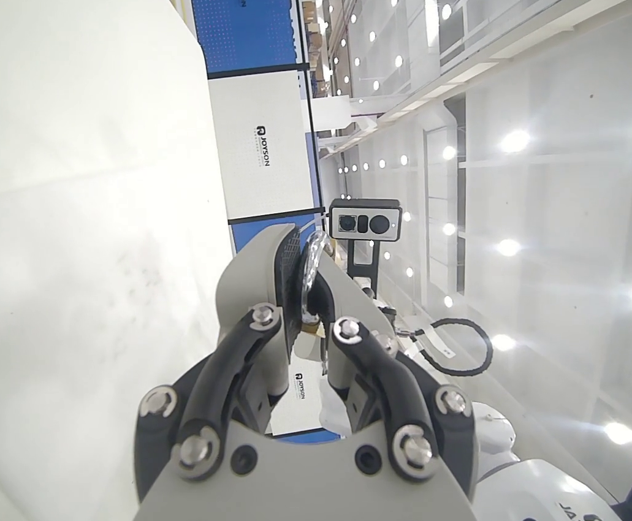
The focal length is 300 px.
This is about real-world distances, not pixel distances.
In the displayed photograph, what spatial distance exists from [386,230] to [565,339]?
22.239 ft

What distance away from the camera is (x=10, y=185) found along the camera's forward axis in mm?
144

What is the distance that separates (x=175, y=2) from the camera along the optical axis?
2.414 metres

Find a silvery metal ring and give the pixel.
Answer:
(310, 251)

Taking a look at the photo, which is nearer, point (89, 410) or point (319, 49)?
point (89, 410)

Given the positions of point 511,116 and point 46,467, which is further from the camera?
point 511,116

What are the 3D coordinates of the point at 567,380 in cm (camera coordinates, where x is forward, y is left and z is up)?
(520.2, -465.8, -223.0)

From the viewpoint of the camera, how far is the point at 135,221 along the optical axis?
10.77 inches

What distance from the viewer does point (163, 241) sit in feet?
1.093

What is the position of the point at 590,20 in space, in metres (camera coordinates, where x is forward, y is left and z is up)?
(3.925, -4.159, 3.623)

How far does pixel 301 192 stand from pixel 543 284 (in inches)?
202.55

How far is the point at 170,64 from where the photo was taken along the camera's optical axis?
395 millimetres

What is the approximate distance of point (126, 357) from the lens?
240 mm

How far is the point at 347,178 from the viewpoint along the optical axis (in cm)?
890.7

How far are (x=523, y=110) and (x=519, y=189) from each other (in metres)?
1.498

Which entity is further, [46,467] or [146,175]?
[146,175]

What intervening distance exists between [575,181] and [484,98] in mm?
2731

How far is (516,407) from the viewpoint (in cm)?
628.0
